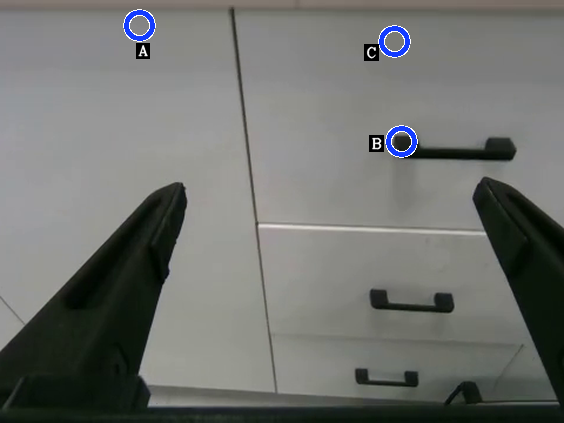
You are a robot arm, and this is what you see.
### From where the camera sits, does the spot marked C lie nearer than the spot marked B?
Yep.

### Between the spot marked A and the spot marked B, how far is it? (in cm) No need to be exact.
It's about 22cm.

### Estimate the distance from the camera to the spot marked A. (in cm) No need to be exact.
Close to 29cm.

